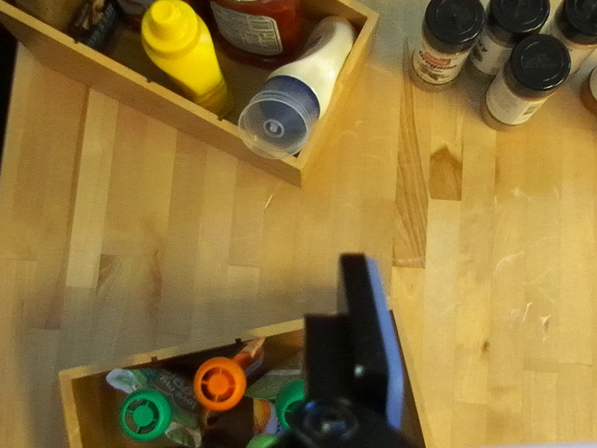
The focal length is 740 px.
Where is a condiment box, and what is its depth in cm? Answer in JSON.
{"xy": [118, 70], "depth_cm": 57.0}
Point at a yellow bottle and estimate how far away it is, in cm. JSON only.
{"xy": [178, 46], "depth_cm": 52.3}
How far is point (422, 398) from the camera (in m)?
0.613
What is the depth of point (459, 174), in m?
0.643
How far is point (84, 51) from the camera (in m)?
0.567
